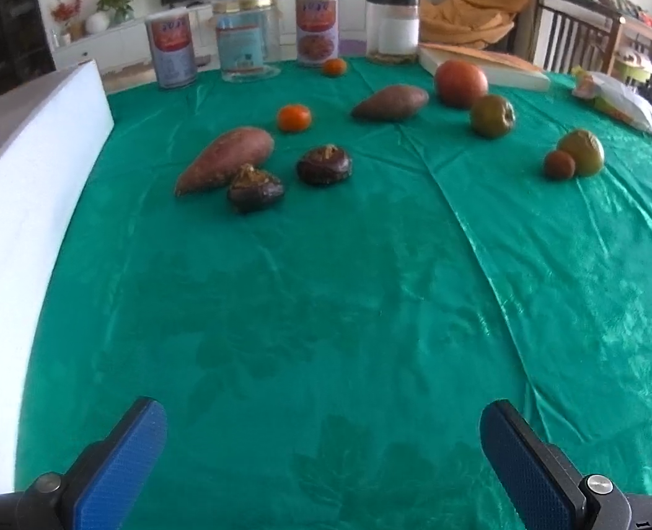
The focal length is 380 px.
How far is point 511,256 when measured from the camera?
9.54 inches

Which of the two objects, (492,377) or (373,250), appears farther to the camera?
(373,250)

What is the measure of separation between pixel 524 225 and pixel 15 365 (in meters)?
0.37

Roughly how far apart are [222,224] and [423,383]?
0.17 metres

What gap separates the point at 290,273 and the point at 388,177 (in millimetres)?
129

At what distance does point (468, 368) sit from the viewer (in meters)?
0.18

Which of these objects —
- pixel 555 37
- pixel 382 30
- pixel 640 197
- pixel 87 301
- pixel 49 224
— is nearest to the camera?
pixel 87 301

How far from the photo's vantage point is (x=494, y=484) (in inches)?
5.57

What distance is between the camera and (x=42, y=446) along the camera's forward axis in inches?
5.86

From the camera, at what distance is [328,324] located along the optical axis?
0.680 ft

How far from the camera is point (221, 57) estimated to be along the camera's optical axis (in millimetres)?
469

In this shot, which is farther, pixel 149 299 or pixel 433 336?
pixel 149 299

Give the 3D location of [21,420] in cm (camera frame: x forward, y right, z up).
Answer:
(15.7, -17.9, -8.7)

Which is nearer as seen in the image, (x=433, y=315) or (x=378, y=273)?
(x=433, y=315)

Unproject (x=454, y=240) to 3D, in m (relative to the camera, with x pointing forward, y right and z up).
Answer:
(0.253, 0.088, 0.017)

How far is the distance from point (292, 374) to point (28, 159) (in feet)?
0.81

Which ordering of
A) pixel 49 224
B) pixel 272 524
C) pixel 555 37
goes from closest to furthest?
1. pixel 272 524
2. pixel 49 224
3. pixel 555 37

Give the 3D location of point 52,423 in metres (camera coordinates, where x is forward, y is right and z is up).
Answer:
(0.159, -0.152, -0.085)

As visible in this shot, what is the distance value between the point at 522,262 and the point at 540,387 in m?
0.10

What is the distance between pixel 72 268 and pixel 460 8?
2375mm

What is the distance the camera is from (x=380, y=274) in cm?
23.2

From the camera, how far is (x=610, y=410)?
0.524 ft

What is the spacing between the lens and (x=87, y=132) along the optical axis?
1.088 ft
